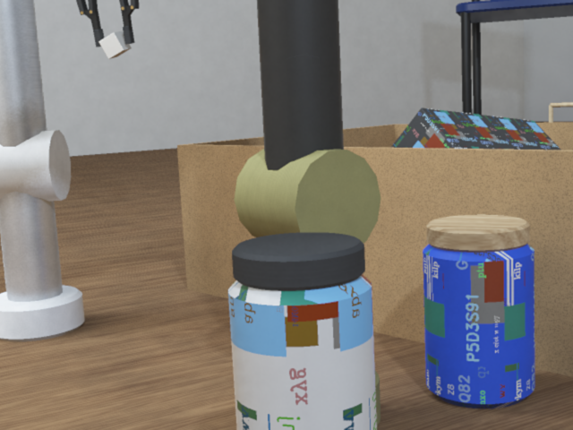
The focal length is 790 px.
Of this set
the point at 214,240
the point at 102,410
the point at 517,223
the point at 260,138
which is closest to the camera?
the point at 517,223

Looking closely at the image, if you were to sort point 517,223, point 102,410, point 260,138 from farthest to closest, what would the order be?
point 260,138 > point 102,410 > point 517,223

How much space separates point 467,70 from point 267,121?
189.4cm

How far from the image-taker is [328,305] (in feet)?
1.08

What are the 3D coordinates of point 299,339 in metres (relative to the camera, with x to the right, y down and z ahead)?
(0.005, 0.052, 0.328)

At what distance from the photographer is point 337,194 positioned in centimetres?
47.8

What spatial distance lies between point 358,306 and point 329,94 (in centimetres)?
18.3

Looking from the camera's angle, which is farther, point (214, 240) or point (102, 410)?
point (214, 240)

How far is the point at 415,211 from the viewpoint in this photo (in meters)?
0.67

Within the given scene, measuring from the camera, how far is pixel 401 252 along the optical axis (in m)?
0.69

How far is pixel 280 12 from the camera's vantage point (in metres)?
0.47

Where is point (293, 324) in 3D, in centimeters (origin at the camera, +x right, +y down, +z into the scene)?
(0.3, 4.6, 32.8)

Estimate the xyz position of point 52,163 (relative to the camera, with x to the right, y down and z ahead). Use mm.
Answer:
(-221, -49, 747)

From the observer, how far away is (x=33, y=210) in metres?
0.76

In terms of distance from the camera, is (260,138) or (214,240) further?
(260,138)

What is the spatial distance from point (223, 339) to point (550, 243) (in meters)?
0.31

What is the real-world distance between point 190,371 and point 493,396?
24.8 cm

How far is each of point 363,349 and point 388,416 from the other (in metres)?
0.21

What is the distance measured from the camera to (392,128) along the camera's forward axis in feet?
3.82

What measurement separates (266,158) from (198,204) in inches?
15.86

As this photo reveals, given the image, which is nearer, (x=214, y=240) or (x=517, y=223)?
(x=517, y=223)

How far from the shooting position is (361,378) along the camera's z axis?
0.34 m

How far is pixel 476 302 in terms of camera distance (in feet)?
1.72
